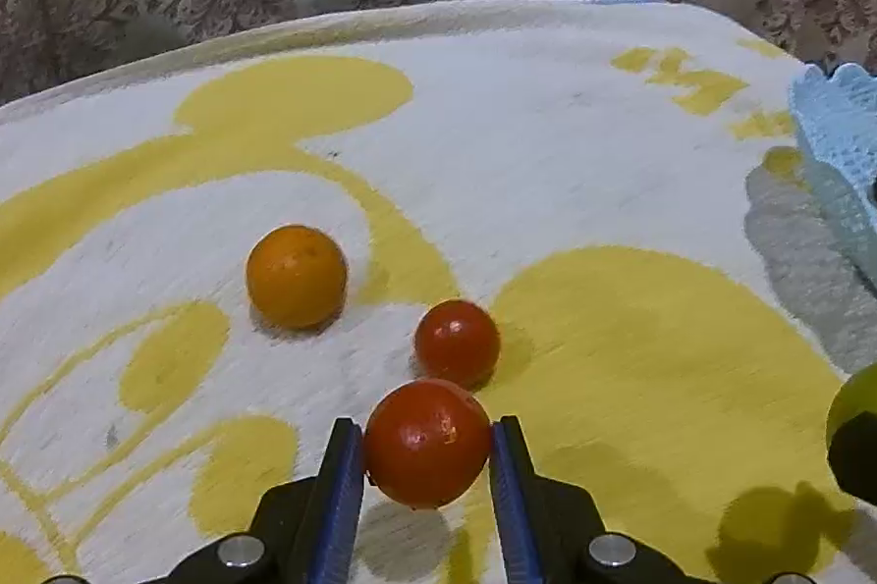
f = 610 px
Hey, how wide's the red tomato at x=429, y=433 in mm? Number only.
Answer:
25
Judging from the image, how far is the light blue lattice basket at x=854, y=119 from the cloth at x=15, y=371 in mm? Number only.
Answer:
442
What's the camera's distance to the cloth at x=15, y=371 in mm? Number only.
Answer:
210
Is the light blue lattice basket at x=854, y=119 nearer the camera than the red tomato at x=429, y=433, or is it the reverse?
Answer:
red tomato
